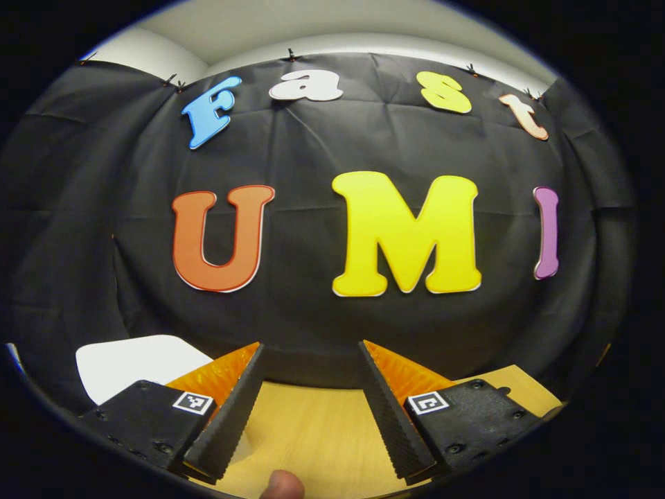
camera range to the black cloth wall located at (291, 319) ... 44.8 centimeters
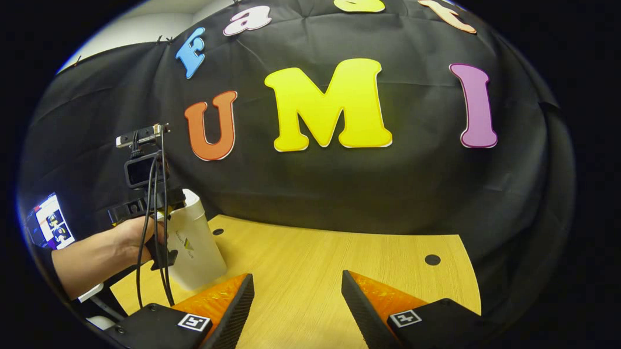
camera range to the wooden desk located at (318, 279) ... 44.3 centimeters
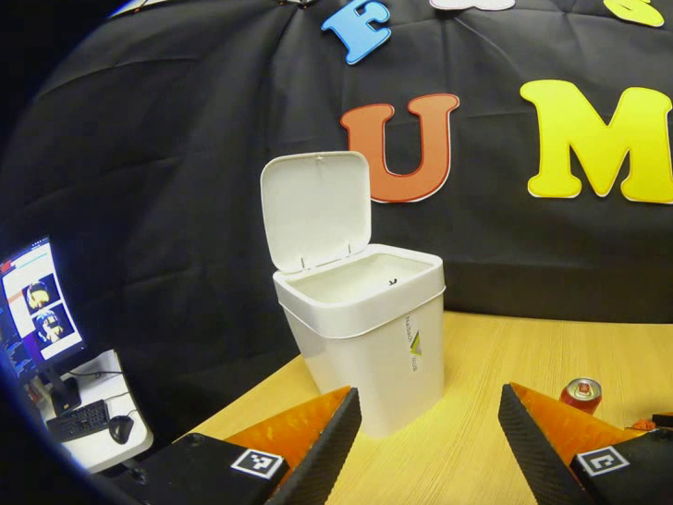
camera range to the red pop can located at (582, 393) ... 24.5 centimeters
